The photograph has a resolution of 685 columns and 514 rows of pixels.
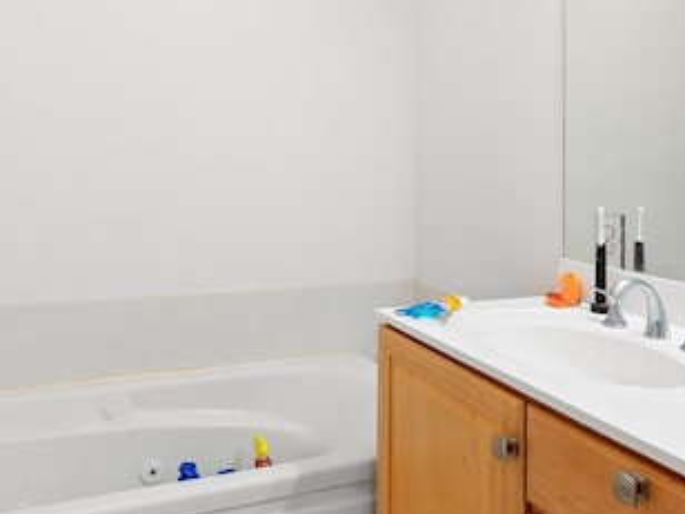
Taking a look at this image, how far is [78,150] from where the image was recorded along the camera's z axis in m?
1.82

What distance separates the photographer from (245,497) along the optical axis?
1458 mm

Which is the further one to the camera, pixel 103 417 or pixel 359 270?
pixel 359 270

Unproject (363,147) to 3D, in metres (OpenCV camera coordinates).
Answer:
(0.07, -0.42, 2.27)

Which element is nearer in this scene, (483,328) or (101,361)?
(483,328)

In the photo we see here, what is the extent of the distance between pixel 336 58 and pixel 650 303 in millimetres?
1323

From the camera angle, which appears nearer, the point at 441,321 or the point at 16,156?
the point at 441,321

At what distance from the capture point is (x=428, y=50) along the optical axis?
7.28ft

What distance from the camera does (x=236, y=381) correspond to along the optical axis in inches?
83.1

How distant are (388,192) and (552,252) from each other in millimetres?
734

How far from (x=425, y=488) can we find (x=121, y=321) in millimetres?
1109

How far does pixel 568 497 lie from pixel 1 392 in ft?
5.24

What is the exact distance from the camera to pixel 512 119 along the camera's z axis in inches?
73.7

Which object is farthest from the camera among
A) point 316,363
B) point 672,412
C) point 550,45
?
point 316,363

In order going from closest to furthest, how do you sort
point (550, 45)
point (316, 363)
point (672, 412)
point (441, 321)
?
point (672, 412)
point (441, 321)
point (550, 45)
point (316, 363)

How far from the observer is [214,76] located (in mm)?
1968

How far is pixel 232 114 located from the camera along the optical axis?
2.02 meters

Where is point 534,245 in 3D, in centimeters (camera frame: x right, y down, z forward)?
(54, -5, 183)

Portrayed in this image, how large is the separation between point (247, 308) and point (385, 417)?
32.4 inches

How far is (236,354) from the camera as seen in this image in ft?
7.11

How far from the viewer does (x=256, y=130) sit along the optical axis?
2065 mm

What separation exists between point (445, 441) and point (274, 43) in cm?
142

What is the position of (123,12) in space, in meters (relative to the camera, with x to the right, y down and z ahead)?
(-0.70, -0.78, 1.80)
